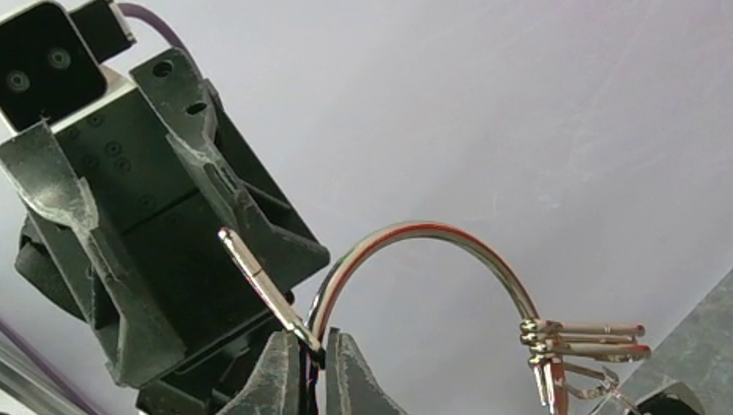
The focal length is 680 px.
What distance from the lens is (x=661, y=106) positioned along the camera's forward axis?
2.369ft

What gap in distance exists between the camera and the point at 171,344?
0.202m

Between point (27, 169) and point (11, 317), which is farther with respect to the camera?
point (11, 317)

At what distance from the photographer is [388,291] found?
28.69 inches

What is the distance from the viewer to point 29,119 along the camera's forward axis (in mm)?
263

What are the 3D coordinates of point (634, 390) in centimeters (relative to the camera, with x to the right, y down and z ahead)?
(26.4, 18.2, 67.3)

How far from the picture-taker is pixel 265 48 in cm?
68.3

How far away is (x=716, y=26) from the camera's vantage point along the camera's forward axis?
714 mm

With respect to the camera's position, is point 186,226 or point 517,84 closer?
point 186,226

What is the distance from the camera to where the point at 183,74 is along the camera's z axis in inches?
9.48

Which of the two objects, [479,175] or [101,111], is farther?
[479,175]

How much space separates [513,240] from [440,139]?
133mm

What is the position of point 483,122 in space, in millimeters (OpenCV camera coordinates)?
(117, -85, 711)

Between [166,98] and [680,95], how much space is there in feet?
2.059

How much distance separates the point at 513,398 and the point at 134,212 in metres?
0.615

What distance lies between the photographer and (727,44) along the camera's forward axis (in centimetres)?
71.8

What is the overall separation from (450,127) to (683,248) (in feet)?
0.936
